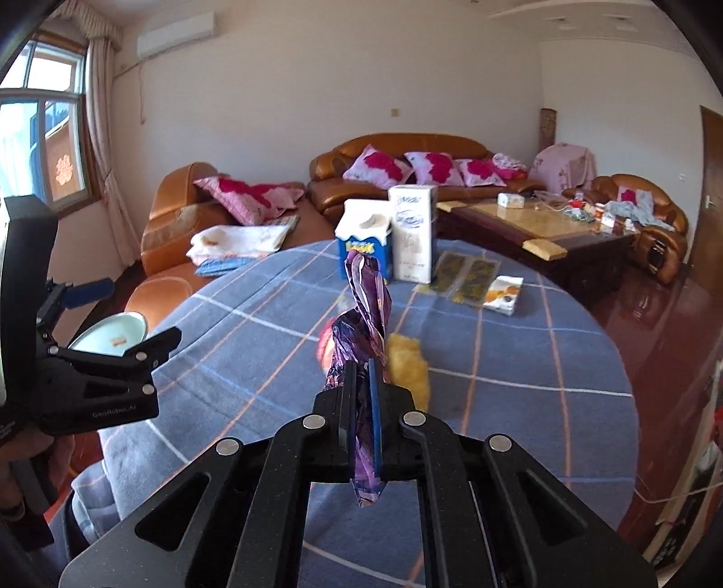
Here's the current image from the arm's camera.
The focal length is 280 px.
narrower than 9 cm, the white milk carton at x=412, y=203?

Yep

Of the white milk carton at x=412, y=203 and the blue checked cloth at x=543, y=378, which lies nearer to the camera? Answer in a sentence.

Checking the white milk carton at x=412, y=203 against the blue checked cloth at x=543, y=378, the one with less depth is the blue checked cloth.

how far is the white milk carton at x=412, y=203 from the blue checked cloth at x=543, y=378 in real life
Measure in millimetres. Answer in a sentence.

From the blue checked cloth at x=543, y=378 to the white milk carton at x=412, y=203 it is 253 mm.

